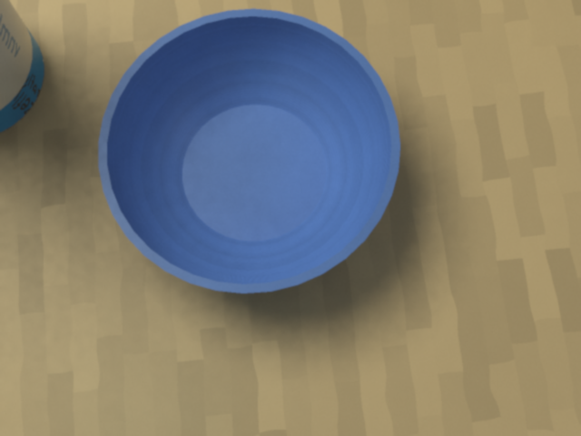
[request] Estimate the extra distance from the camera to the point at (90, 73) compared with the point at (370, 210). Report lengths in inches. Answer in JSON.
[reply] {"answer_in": 1.8}
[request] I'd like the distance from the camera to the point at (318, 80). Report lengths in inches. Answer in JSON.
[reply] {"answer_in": 12.3}
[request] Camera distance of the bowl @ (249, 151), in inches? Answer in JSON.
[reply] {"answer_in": 12.5}
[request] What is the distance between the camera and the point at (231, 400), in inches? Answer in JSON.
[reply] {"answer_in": 11.7}
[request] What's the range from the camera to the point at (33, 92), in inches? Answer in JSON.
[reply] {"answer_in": 12.5}
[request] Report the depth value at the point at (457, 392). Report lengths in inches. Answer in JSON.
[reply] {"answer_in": 11.6}
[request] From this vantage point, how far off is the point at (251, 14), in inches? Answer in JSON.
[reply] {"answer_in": 11.8}
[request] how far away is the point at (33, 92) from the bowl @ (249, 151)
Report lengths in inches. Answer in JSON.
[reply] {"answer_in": 3.3}
